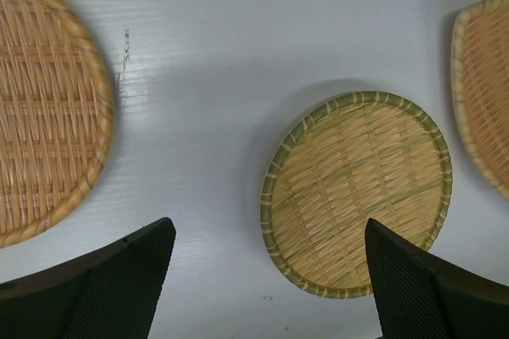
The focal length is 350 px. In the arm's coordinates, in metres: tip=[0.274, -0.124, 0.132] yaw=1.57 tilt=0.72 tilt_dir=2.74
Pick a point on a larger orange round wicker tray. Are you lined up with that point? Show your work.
Larger orange round wicker tray: pixel (55, 90)
Spot straight below the gripper: (222, 173)
Error right in the image ≈ -0.101 m
Error up in the image ≈ 0.060 m
Image right, in the arm's axes = (cos(yaw), sin(yaw)) = (cos(1.57), sin(1.57)) = (0.001, 1.000)
Image up, in the arm's axes = (-sin(yaw), cos(yaw)) = (-1.000, 0.001)
Move = error right · image right + error up · image up = -0.101 · (0.001, 1.000) + 0.060 · (-1.000, 0.001) = (-0.060, -0.101) m
Goal = tip + move = (0.274, -0.124) + (-0.060, -0.101) = (0.214, -0.225) m
Distance to move = √((-0.060)² + (-0.101)²) = 0.117 m
Lined up (within 0.02 m)? 0.117 ≥ 0.02, so no
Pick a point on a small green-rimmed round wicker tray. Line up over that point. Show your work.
Small green-rimmed round wicker tray: pixel (366, 156)
Spot straight below the gripper: (222, 173)
Error right in the image ≈ 0.117 m
Error up in the image ≈ 0.009 m
Image right, in the arm's axes = (cos(yaw), sin(yaw)) = (cos(1.57), sin(1.57)) = (0.001, 1.000)
Image up, in the arm's axes = (-sin(yaw), cos(yaw)) = (-1.000, 0.001)
Move = error right · image right + error up · image up = 0.117 · (0.001, 1.000) + 0.009 · (-1.000, 0.001) = (-0.009, 0.117) m
Goal = tip + move = (0.274, -0.124) + (-0.009, 0.117) = (0.265, -0.007) m
Distance to move = √((-0.009)² + 0.117²) = 0.117 m
Lined up already (within 0.02 m)? 0.117 ≥ 0.02, so no
